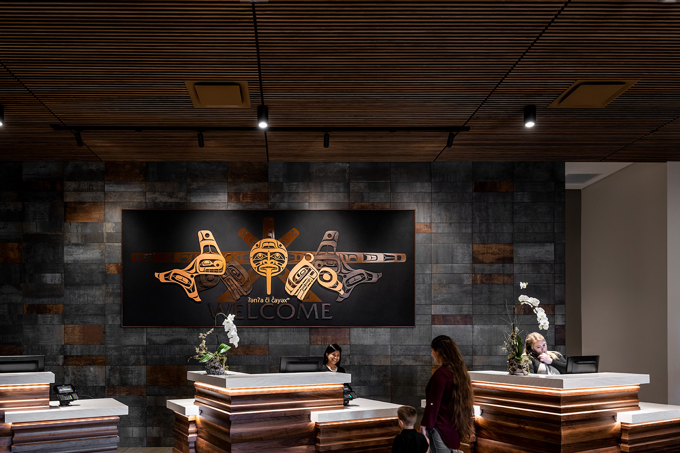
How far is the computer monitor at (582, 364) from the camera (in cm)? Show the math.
Edge pixels: (566, 364), (598, 364)
True span ≈ 32.6 cm
Apparent span = 598 − 566 = 32 px
Focal length ≈ 540 px
Distance = focal length × true span ÷ apparent span = 540 × 32.6 ÷ 32 = 550.1 cm
